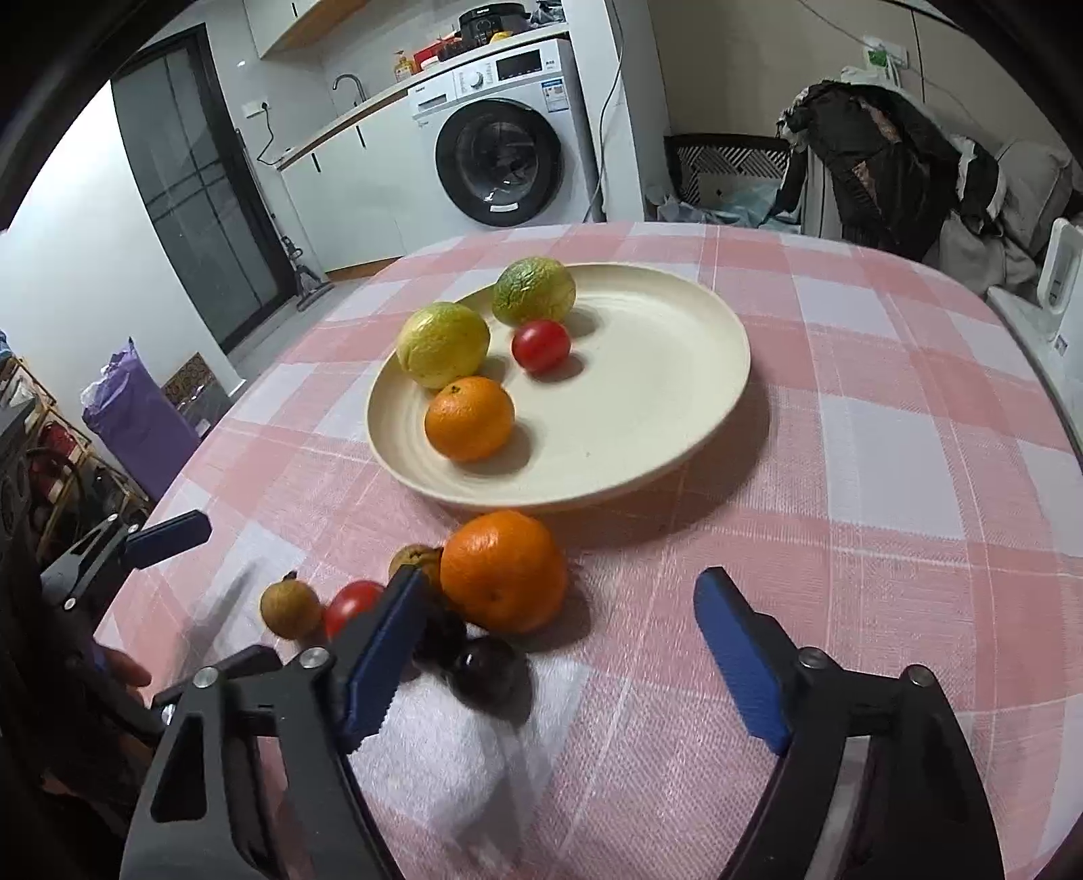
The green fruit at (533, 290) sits 23.4 centimeters from the camera.
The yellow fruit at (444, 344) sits 21.5 centimeters from the camera.
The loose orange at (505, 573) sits 12.5 centimeters from the camera.
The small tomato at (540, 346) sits 22.2 centimeters from the camera.
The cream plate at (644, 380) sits 21.7 centimeters from the camera.
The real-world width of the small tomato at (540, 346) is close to 3.3 centimeters.
